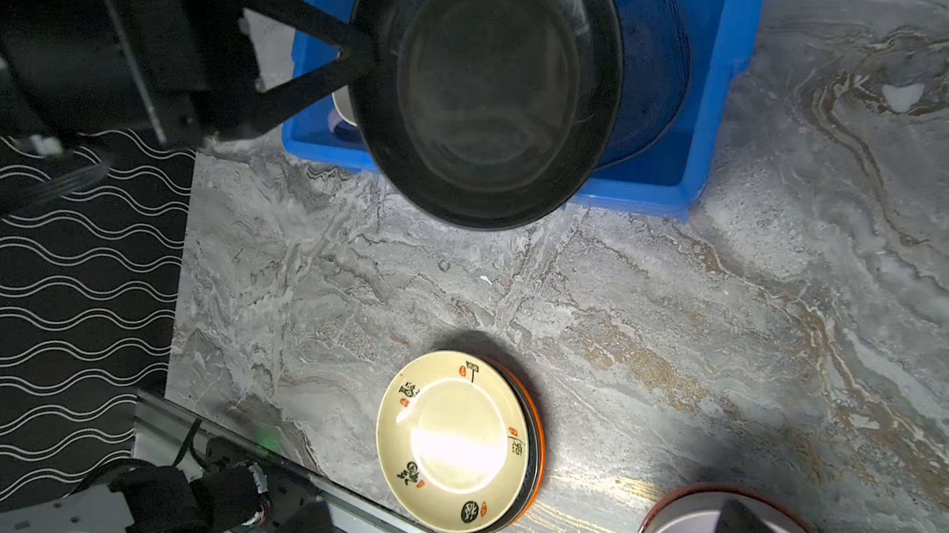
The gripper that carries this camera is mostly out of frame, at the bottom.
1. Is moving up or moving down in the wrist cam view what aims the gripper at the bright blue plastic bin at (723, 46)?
Up
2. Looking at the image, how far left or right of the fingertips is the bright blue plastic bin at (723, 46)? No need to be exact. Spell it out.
Right by four inches
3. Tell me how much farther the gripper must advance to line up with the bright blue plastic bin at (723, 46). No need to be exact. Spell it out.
Seven inches
